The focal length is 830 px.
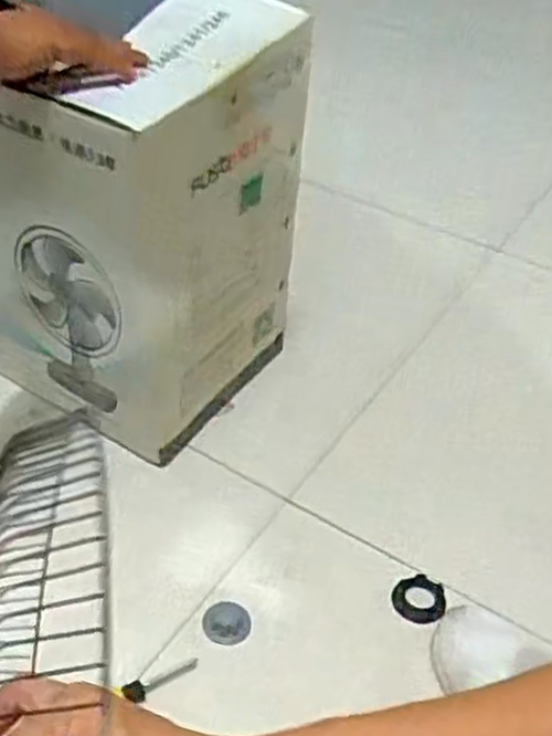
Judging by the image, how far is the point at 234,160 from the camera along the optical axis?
891 mm

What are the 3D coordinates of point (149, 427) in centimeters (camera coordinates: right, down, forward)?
(-15.5, 7.3, 101.5)

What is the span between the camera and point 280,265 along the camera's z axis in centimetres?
106.8

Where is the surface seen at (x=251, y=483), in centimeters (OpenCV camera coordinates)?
(-3.1, 14.3, 102.5)

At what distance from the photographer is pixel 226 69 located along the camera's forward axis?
2.728ft

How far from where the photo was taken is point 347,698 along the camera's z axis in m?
0.831

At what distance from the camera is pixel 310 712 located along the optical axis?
0.816 meters

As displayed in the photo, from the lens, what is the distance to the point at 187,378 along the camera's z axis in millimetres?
1008

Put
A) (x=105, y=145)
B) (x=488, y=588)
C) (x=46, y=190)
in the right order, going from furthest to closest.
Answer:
(x=488, y=588) → (x=46, y=190) → (x=105, y=145)

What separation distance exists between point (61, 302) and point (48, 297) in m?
0.021

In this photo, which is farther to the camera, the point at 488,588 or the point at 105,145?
the point at 488,588

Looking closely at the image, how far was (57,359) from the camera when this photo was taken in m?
1.029

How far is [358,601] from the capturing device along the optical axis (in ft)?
3.022

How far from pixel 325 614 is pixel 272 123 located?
20.80 inches

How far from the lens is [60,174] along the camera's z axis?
81.7 cm

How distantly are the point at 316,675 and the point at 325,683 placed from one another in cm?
1.2

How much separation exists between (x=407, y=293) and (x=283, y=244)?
0.992 feet

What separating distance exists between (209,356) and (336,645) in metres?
0.374

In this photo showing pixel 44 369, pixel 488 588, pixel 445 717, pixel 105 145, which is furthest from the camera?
pixel 44 369

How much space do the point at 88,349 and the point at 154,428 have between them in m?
0.124

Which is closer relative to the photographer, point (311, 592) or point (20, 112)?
point (20, 112)

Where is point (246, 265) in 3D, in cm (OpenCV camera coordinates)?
(-3.8, -11.6, 101.5)

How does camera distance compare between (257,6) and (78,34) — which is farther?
(257,6)
